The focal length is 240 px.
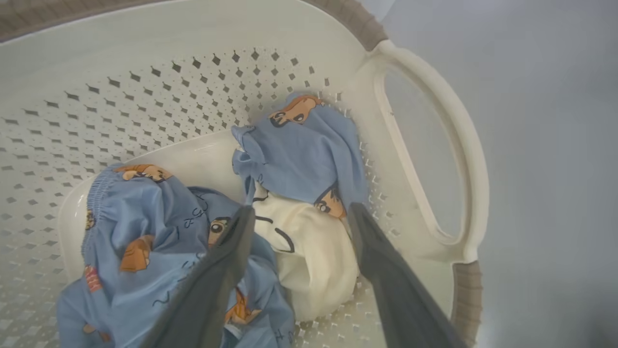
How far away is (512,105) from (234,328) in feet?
1.301

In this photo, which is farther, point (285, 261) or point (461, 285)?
point (285, 261)

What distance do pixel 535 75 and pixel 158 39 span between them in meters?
0.445

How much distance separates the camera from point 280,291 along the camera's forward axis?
171mm

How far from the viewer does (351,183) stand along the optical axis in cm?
15.1

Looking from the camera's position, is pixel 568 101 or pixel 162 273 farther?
pixel 568 101

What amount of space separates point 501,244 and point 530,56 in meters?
0.268

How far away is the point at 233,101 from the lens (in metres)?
0.185

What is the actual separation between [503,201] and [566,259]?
0.127 m

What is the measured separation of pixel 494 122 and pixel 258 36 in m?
0.309

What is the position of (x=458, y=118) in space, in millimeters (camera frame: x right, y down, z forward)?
(62, -21, 98)

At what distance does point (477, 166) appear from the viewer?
3.84 inches

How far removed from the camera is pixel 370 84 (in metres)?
0.128

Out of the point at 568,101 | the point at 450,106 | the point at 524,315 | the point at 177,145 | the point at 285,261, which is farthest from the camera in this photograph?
the point at 568,101

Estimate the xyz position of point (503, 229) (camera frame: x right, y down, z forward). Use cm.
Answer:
(23.1, 7.2, 27.5)

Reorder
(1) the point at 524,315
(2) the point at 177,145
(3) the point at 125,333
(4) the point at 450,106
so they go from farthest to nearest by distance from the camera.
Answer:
1. (1) the point at 524,315
2. (2) the point at 177,145
3. (3) the point at 125,333
4. (4) the point at 450,106

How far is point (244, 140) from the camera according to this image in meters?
0.179

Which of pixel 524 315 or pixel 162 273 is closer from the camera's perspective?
pixel 162 273

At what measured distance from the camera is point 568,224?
0.298 meters

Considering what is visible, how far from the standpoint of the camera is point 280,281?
0.563 feet

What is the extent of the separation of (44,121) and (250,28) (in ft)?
0.435

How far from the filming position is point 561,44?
33.5 cm

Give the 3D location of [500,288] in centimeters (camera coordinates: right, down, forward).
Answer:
(21.9, 13.7, 26.4)
